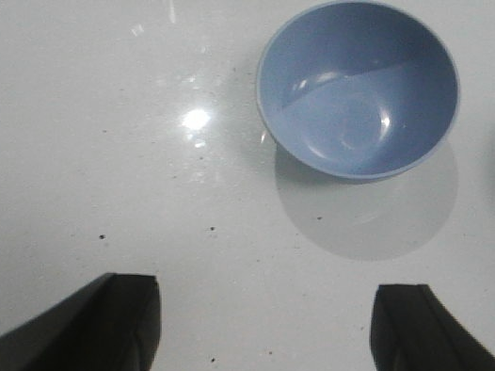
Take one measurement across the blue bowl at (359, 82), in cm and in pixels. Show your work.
Real size: about 13.3 cm
Edge pixels: (262, 58), (452, 121)
Apparent size = sqrt((452 - 262)^2 + (121 - 58)^2) = 200 px
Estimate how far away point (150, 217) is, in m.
0.334
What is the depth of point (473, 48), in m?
0.377
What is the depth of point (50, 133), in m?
0.356
